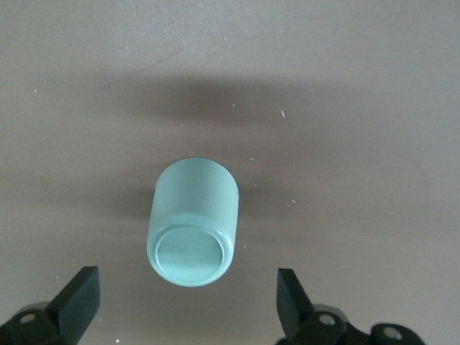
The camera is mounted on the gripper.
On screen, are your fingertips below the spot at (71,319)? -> No.
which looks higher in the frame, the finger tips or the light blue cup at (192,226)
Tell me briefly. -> The light blue cup at (192,226) is higher in the frame.
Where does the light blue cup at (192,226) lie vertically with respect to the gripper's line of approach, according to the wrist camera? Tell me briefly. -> 2.1 centimetres up in the tool frame.
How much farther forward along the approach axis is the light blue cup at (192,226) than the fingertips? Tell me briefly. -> 2.2 centimetres ahead.
